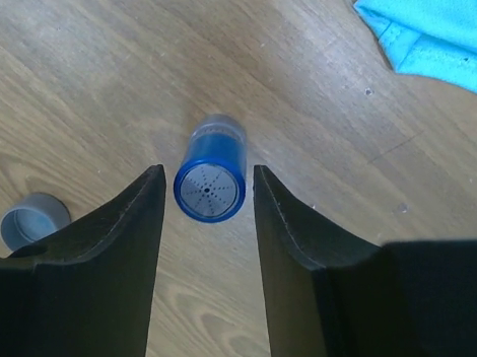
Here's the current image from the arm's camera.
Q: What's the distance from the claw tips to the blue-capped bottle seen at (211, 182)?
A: 0.3 cm.
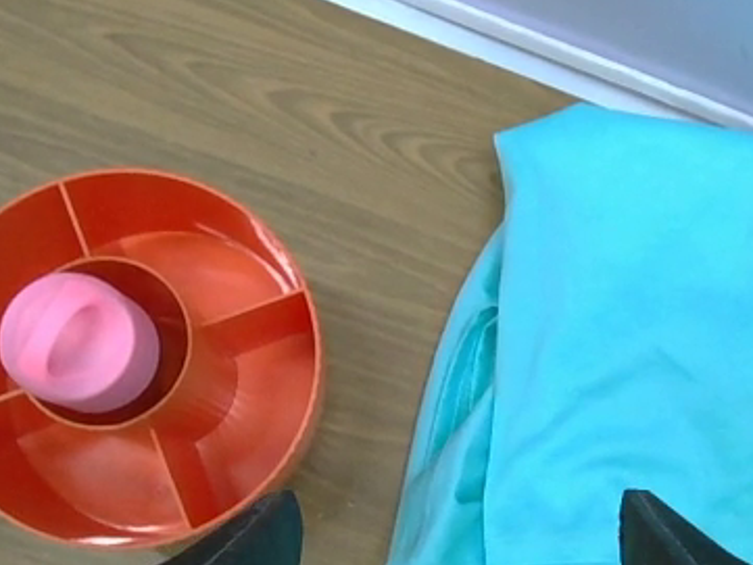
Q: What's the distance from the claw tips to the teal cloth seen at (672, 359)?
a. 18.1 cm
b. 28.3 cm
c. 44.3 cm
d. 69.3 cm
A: b. 28.3 cm
